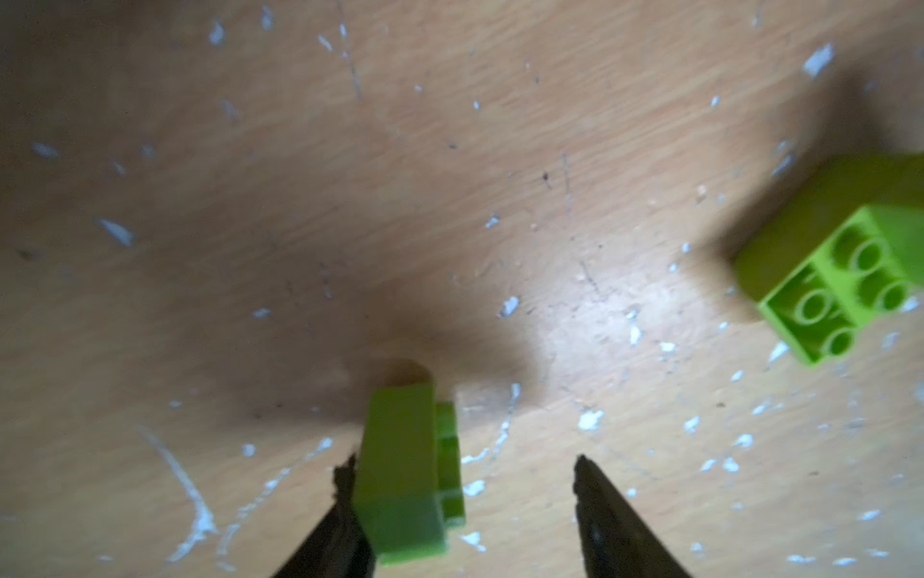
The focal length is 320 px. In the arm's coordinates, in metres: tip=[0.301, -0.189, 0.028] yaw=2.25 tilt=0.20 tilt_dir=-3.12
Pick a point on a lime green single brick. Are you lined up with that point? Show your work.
Lime green single brick: at (399, 476)
Where the gripper would land: (466, 429)
Error right in the image ≈ -0.018 m
Error up in the image ≈ 0.017 m, ignoring height (the point only appears below the landing spot because of the viewpoint)
Image right, in the arm's axes = (cos(yaw), sin(yaw)) = (cos(2.25), sin(2.25)) = (-0.628, 0.778)
Image up, in the arm's axes = (-sin(yaw), cos(yaw)) = (-0.778, -0.628)
Move = error right × image right + error up × image up = -0.018 × (-0.628, 0.778) + 0.017 × (-0.778, -0.628) = (-0.002, -0.025) m
Goal = tip + move = (0.301, -0.189) + (-0.002, -0.025) = (0.299, -0.214) m
Length of the move = √((-0.002)² + (-0.025)²) = 0.025 m
Lined up (within 0.02 m)? 0.025 ≥ 0.02, so no
